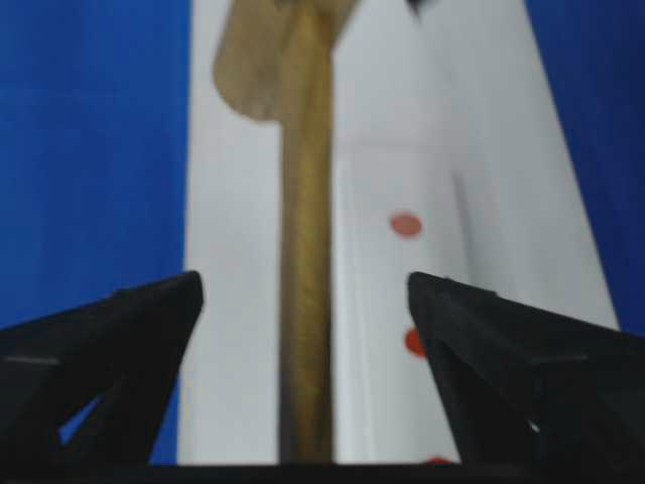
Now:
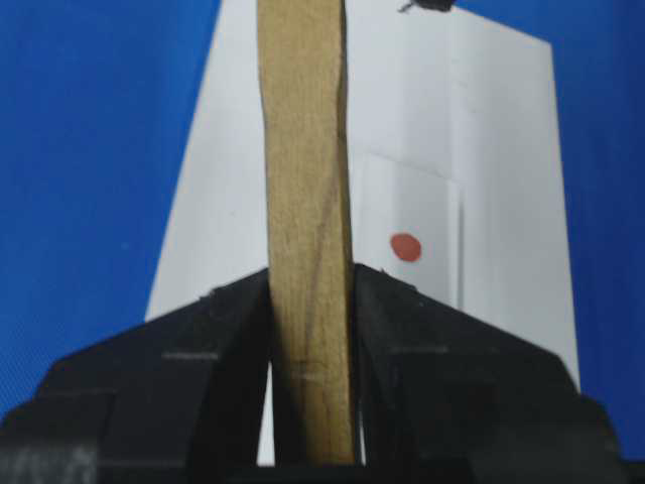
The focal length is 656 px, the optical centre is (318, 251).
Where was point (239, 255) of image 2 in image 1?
[255, 277]
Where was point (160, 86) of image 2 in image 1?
[156, 145]
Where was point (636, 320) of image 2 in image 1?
out of view
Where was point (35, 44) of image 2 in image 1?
[42, 140]
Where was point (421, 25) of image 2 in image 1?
[385, 22]
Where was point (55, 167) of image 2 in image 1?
[80, 241]
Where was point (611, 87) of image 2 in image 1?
[591, 25]
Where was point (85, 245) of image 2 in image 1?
hidden
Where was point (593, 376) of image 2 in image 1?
[630, 309]
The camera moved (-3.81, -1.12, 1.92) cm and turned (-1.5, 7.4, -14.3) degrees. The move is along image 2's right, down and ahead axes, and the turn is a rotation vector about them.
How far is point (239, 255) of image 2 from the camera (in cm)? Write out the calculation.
Same point in image 1: (255, 277)
Lens distortion: small
With the camera's turn undone = (255, 277) rotated by (1.5, -7.4, 14.3) degrees = (166, 233)
Parallax in x = 166 - 239 = -73 px
Pixels from centre = 166 - 318 = -152 px
Depth = (focal length × move right - pixels from centre × move ahead) / parallax = (656 × (-3.81) - (-152) × 1.92) / (-73) = (-2499.36 - (-291.84)) / (-73) = -2207.52 / (-73) = 30.2 cm
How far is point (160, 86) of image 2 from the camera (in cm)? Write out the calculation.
Same point in image 1: (156, 145)
Lens distortion: small
With the camera's turn undone = (156, 145) rotated by (1.5, -7.4, 14.3) degrees = (98, 74)
Parallax in x = 98 - 160 = -62 px
Pixels from centre = 98 - 318 = -220 px
Depth = (focal length × move right - pixels from centre × move ahead) / parallax = (656 × (-3.81) - (-220) × 1.92) / (-62) = (-2499.36 - (-422.4)) / (-62) = -2076.96 / (-62) = 33.5 cm
